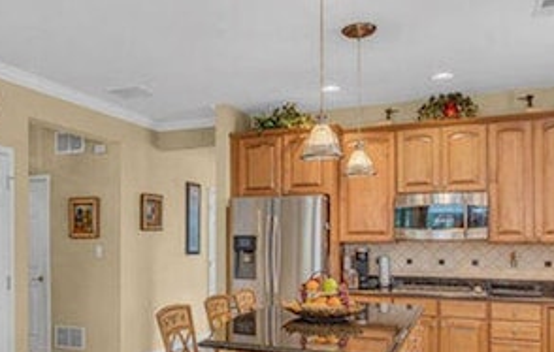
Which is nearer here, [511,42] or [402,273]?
[511,42]

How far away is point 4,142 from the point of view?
4.21m

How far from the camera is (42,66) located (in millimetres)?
4295

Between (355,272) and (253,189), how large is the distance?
1.25 metres

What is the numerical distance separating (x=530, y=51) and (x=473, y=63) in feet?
1.22

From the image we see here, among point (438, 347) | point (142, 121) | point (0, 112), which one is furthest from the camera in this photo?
point (142, 121)

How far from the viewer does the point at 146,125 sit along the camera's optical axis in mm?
6267

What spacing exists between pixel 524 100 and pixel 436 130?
0.79m

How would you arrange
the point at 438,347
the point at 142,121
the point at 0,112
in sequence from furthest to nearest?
the point at 142,121 → the point at 438,347 → the point at 0,112

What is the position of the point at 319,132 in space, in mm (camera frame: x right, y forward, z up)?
(198, 3059, 211)

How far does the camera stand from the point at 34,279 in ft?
19.9

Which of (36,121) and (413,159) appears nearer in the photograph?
(36,121)

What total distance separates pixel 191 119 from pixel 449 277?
304cm

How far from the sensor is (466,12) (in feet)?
12.2

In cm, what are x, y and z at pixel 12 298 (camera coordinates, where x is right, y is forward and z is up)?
(-206, 422, -95)

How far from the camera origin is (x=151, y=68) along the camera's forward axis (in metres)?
4.48

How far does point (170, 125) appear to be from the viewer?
6.46 m

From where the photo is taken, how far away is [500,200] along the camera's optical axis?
17.4 feet

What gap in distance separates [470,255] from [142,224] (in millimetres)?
3244

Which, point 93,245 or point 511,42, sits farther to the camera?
point 93,245

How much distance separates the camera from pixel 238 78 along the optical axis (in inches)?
192

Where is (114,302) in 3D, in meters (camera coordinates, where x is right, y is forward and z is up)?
(-1.68, 5.73, -1.30)

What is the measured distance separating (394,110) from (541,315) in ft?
7.35
